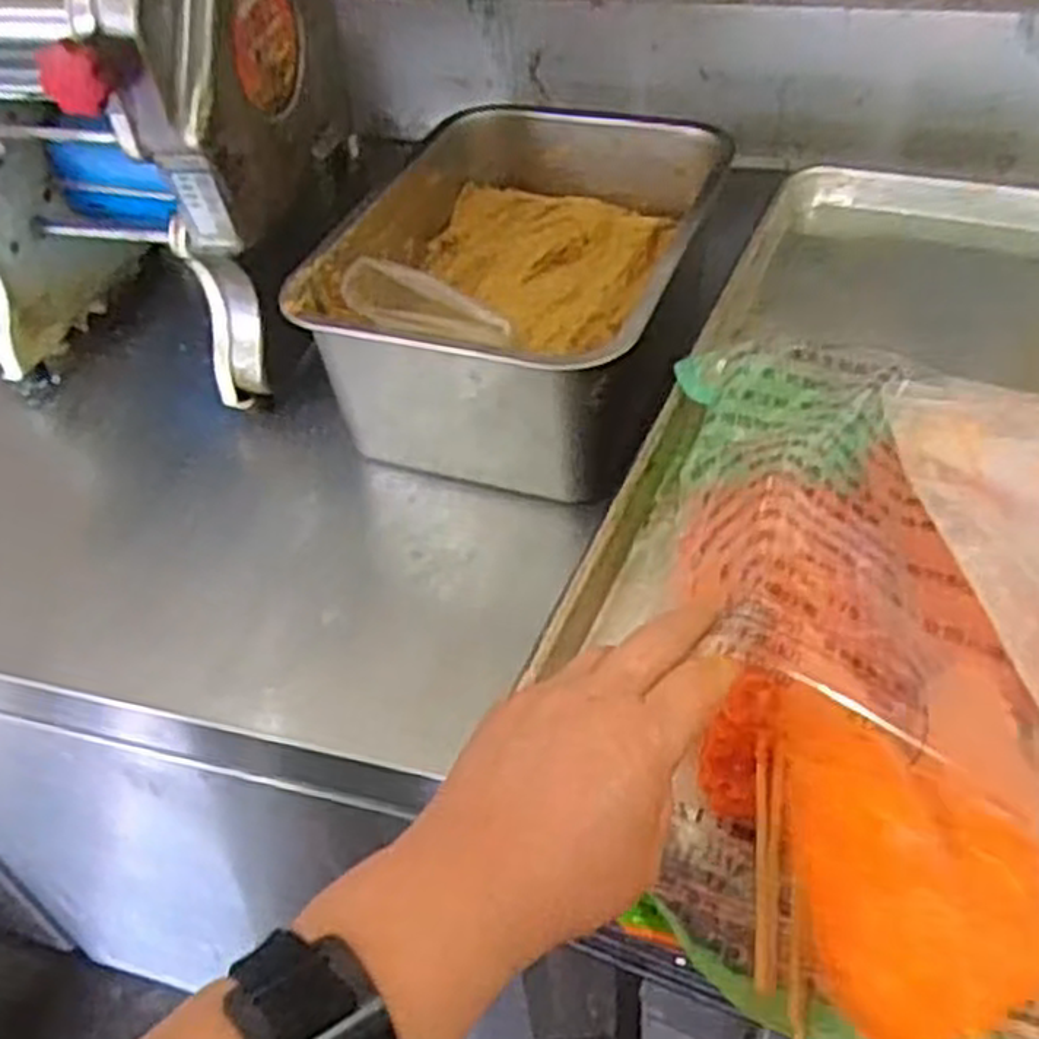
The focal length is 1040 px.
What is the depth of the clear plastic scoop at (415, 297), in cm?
66.3
